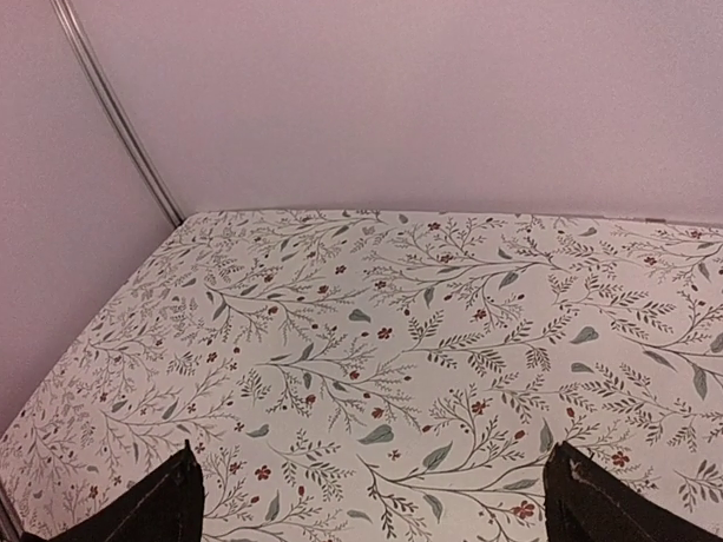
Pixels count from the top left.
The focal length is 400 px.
In this picture, how far from the camera is pixel (97, 63)? No need to be exact. Write numbers in words.

Sixty-six centimetres

Depth of pixel (600, 200) from the viewer? No need to be exact. Write numbers in words.

Forty-seven centimetres

Hey, which is nearer the camera, pixel (409, 409) or pixel (520, 104)?

Pixel (409, 409)

Give me the depth of pixel (406, 27). No need to be exact. Write numbers in words.

Forty-three centimetres

How much distance separates the camera from pixel (517, 14)? No need to be exact. Write numbers in words.

Thirty-seven centimetres

How far is pixel (497, 409) located from pixel (600, 200)? No need to be exact. Write numbers in words.

Thirty-three centimetres

In the actual world, pixel (97, 63) is how far from pixel (406, 27)? No need to be exact. Write numbers in words.

Sixty-eight centimetres

